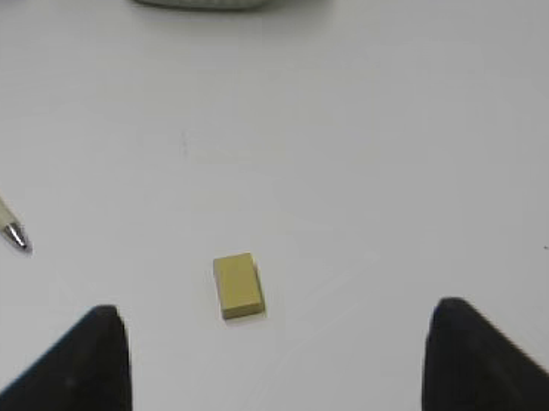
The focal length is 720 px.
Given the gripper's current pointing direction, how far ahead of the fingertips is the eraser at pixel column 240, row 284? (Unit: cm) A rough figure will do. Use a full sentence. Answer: Projected onto the approach axis, the distance from the fingertips to the eraser at pixel column 240, row 284 comes to 23 cm.
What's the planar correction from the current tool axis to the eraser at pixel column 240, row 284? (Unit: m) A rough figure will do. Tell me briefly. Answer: Shift 0.02 m to the left and 0.12 m down.
